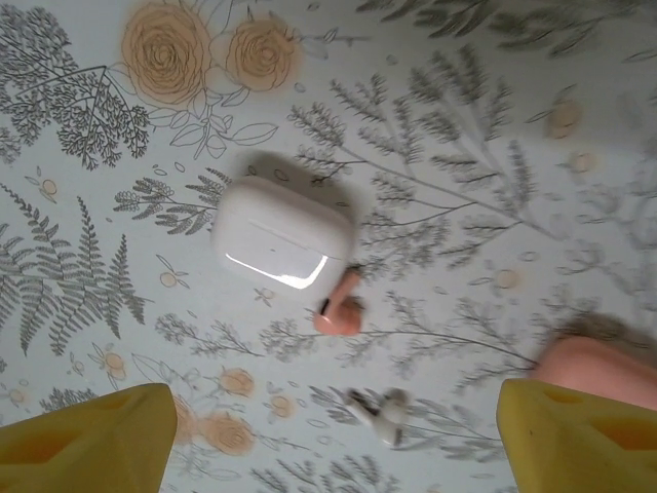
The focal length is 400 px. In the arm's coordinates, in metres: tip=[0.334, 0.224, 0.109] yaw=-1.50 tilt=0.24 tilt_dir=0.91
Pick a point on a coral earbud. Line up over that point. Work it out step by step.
Coral earbud: pixel (340, 307)
Spot straight below the gripper: (370, 268)
Gap right in the picture ≈ -0.012 m
Gap up in the picture ≈ -0.017 m
Picture right, in the arm's axes = (cos(yaw), sin(yaw)) = (cos(-1.50), sin(-1.50)) = (0.071, -0.997)
Picture up, in the arm's axes = (-sin(yaw), cos(yaw)) = (0.997, 0.071)
Move = gap right × picture right + gap up × picture up = -0.012 × (0.071, -0.997) + (-0.017) × (0.997, 0.071) = (-0.018, 0.011) m
Goal = tip + move = (0.334, 0.224) + (-0.018, 0.011) = (0.316, 0.235) m
Length of the move = √((-0.018)² + 0.011²) = 0.021 m
Lined up before moving (within 0.02 m)? 0.021 ≥ 0.02, so no
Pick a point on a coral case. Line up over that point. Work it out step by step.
Coral case: pixel (596, 359)
Spot straight below the gripper: (370, 268)
Gap right in the picture ≈ 0.094 m
Gap up in the picture ≈ -0.031 m
Picture right, in the arm's axes = (cos(yaw), sin(yaw)) = (cos(-1.50), sin(-1.50)) = (0.071, -0.997)
Picture up, in the arm's axes = (-sin(yaw), cos(yaw)) = (0.997, 0.071)
Move = gap right × picture right + gap up × picture up = 0.094 × (0.071, -0.997) + (-0.031) × (0.997, 0.071) = (-0.024, -0.096) m
Goal = tip + move = (0.334, 0.224) + (-0.024, -0.096) = (0.310, 0.128) m
Length of the move = √((-0.024)² + (-0.096)²) = 0.099 m
Lined up before moving (within 0.02 m)? 0.099 ≥ 0.02, so no
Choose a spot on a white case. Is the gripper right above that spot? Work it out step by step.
White case: pixel (282, 238)
Spot straight below the gripper: (370, 268)
Gap right in the picture ≈ -0.034 m
Gap up in the picture ≈ 0.018 m
Picture right, in the arm's axes = (cos(yaw), sin(yaw)) = (cos(-1.50), sin(-1.50)) = (0.071, -0.997)
Picture up, in the arm's axes = (-sin(yaw), cos(yaw)) = (0.997, 0.071)
Move = gap right × picture right + gap up × picture up = -0.034 × (0.071, -0.997) + 0.018 × (0.997, 0.071) = (0.016, 0.035) m
Goal = tip + move = (0.334, 0.224) + (0.016, 0.035) = (0.350, 0.259) m
Length of the move = √(0.016² + 0.035²) = 0.038 m
Lined up (within 0.02 m)? 0.038 ≥ 0.02, so no
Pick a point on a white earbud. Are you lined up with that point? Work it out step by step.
White earbud: pixel (378, 416)
Spot straight below the gripper: (370, 268)
Gap right in the picture ≈ 0.005 m
Gap up in the picture ≈ -0.081 m
Picture right, in the arm's axes = (cos(yaw), sin(yaw)) = (cos(-1.50), sin(-1.50)) = (0.071, -0.997)
Picture up, in the arm's axes = (-sin(yaw), cos(yaw)) = (0.997, 0.071)
Move = gap right × picture right + gap up × picture up = 0.005 × (0.071, -0.997) + (-0.081) × (0.997, 0.071) = (-0.080, -0.011) m
Goal = tip + move = (0.334, 0.224) + (-0.080, -0.011) = (0.254, 0.213) m
Length of the move = √((-0.080)² + (-0.011)²) = 0.081 m
Lined up (within 0.02 m)? 0.081 ≥ 0.02, so no
